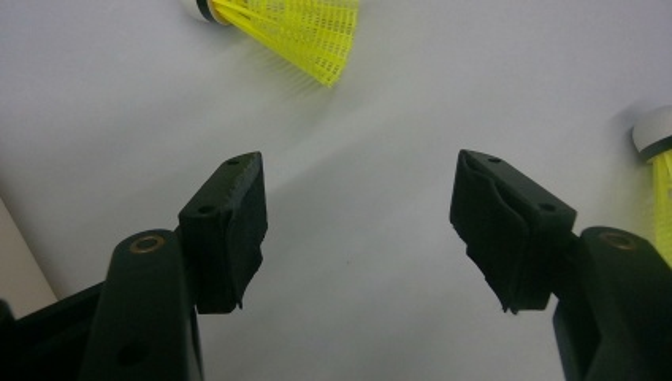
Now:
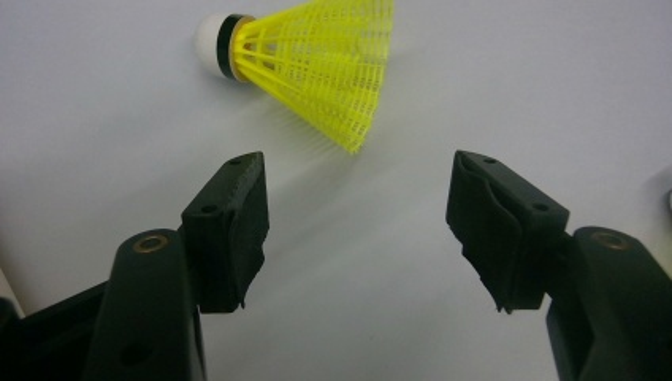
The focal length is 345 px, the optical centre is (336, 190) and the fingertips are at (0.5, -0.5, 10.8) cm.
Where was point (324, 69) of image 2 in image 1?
out of view
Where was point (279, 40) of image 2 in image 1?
out of view
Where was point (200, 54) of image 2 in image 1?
[182, 2]
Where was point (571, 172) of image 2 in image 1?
[539, 109]
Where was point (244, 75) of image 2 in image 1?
[224, 16]
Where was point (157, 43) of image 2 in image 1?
out of view
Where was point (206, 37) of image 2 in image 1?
out of view
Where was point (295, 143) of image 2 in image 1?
[275, 83]
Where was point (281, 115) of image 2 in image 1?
[261, 56]
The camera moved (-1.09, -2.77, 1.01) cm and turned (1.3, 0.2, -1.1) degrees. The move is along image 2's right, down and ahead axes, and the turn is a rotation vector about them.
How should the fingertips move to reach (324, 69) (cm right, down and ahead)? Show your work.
Same point in image 1: out of view, so can't triangulate
Estimated depth ≈ 12.6 cm
Right of the camera = (x - centre x) · depth / focal length = (324 - 336) · 12.6 / 345 = -0.4 cm
Down from the camera = (y - centre y) · depth / focal length = (69 - 190) · 12.6 / 345 = -4.4 cm
From the fingertips = (right, down, depth) - fingertips = (-0.4, -4.4, 12.6) - (0.5, -0.5, 10.8) = (-0.9, -3.9, 1.8) cm
Between the fingers? no
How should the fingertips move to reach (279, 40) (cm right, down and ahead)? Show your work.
Same point in image 1: out of view, so can't triangulate
Estimated depth ≈ 13.1 cm
Right of the camera = (x - centre x) · depth / focal length = (279 - 336) · 13.1 / 345 = -2.2 cm
Down from the camera = (y - centre y) · depth / focal length = (40 - 190) · 13.1 / 345 = -5.7 cm
From the fingertips = (right, down, depth) - fingertips = (-2.2, -5.7, 13.1) - (0.5, -0.5, 10.8) = (-2.7, -5.2, 2.3) cm
Between the fingers? no
